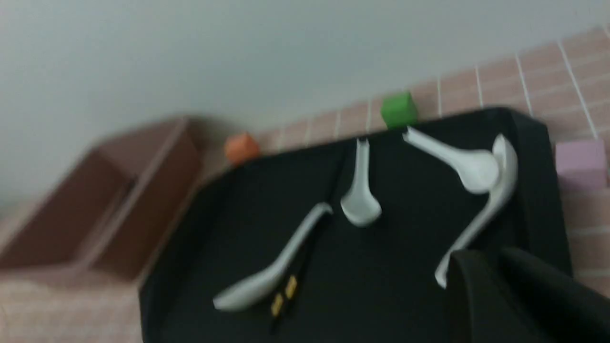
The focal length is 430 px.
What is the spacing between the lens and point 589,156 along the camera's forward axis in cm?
33.6

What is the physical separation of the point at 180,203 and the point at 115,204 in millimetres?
189

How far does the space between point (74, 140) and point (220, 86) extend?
323mm

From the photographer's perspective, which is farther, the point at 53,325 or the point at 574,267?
the point at 53,325

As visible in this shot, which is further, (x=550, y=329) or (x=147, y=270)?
(x=147, y=270)

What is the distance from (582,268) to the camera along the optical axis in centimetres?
31.3

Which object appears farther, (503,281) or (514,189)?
(514,189)

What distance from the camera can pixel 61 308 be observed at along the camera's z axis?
0.554 m

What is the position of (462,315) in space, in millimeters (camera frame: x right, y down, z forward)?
(36, 32, 99)

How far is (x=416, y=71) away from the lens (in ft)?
1.730

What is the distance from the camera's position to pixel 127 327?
1.553 feet

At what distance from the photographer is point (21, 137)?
764 millimetres

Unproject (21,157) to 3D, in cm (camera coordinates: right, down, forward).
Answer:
(-53.3, -3.3, 81.5)

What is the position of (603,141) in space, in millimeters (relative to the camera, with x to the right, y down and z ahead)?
(231, -26, 335)

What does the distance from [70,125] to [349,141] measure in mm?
487

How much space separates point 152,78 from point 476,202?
1.500 ft

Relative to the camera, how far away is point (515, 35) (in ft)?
1.553

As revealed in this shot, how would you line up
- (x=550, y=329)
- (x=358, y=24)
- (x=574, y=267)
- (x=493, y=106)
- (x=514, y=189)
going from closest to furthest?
(x=550, y=329)
(x=574, y=267)
(x=514, y=189)
(x=493, y=106)
(x=358, y=24)

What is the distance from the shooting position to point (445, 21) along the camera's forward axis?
47.6 centimetres

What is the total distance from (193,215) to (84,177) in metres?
0.259

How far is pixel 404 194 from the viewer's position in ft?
1.387

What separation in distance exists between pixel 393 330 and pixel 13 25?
603 mm

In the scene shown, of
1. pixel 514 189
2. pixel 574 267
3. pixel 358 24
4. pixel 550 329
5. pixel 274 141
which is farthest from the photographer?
pixel 274 141
